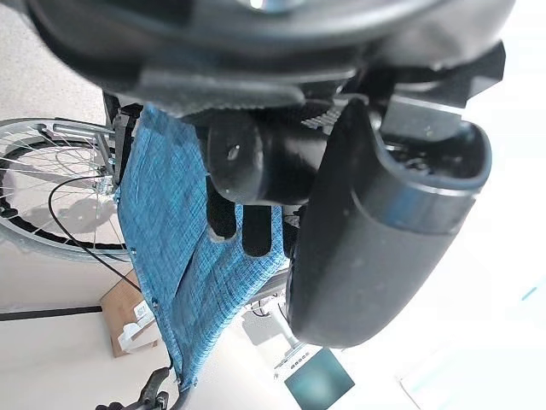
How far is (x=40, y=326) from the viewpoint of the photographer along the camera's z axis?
1267 mm

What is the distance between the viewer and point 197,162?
0.32 metres

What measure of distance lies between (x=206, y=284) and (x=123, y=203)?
1.073 ft

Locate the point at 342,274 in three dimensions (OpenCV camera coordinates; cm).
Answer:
(1.4, 1.5, 6.4)

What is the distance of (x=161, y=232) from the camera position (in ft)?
1.27

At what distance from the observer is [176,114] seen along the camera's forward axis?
0.229 feet

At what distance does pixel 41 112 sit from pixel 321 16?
99.5 cm

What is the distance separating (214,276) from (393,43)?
10.99 inches

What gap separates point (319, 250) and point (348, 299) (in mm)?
16

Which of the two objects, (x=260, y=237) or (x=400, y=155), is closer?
(x=400, y=155)

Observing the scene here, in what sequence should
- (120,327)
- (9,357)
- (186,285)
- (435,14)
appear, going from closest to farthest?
(435,14), (186,285), (9,357), (120,327)

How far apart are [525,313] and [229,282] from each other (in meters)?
1.39

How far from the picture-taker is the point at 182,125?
34.4cm

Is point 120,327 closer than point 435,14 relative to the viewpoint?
No

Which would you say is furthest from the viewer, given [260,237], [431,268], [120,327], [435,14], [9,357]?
[120,327]

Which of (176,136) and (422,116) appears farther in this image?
(176,136)

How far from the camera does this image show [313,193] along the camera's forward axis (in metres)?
0.07

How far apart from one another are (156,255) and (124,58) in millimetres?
401

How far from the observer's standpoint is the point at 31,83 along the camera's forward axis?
2.147 ft

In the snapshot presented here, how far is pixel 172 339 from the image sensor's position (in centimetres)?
37.8

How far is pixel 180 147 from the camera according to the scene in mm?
348

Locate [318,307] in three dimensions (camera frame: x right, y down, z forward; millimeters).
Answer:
(9, 27, 73)

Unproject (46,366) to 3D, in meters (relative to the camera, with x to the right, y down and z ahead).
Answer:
(-1.107, 0.709, 1.166)
